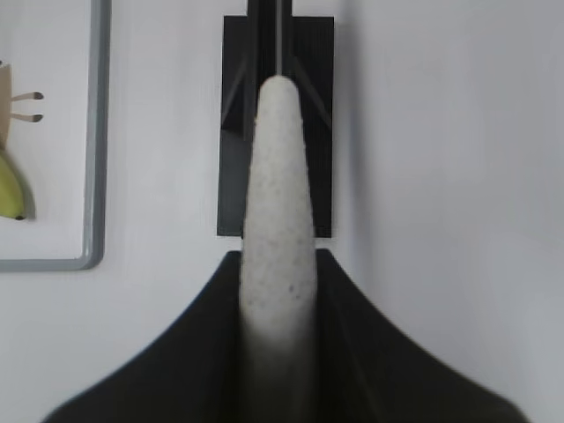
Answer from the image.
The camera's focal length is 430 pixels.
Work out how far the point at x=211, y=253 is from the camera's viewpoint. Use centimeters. approximately 30.2 cm
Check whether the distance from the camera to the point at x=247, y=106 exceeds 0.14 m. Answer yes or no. yes
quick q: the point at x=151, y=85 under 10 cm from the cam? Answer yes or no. no
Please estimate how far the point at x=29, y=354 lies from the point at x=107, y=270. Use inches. approximately 3.0 in
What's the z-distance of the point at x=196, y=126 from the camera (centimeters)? approximately 30.9 cm
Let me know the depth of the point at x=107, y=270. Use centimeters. approximately 30.1 cm
